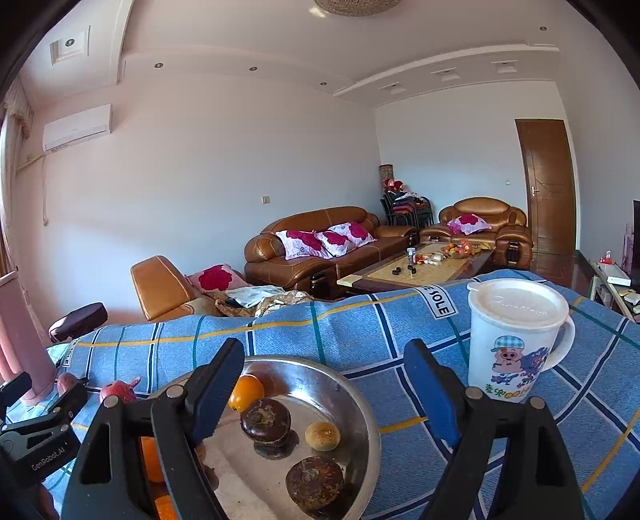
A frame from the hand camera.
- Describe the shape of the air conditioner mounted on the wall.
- Long and rectangular
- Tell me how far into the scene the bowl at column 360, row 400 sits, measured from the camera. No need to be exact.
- Relative to the camera, the bowl at column 360, row 400 sits at a depth of 7 inches.
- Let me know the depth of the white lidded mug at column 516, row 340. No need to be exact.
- The camera sees the white lidded mug at column 516, row 340 at a depth of 5 inches.
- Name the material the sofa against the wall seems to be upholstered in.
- Brown leather
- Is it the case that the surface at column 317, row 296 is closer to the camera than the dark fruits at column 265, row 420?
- No
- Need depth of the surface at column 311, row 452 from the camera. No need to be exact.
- By my estimate, the surface at column 311, row 452 is 7 inches from the camera.
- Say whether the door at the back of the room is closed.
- Yes, the door is closed.
